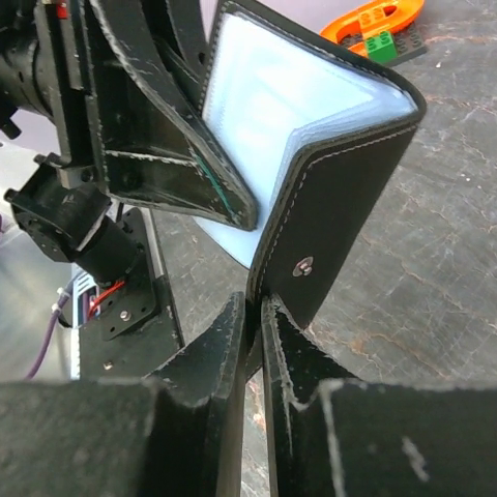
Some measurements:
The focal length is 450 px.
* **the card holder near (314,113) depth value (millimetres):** 156
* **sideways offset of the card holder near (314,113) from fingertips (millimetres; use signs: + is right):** 21
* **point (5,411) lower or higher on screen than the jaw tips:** lower
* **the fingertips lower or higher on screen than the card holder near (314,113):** lower
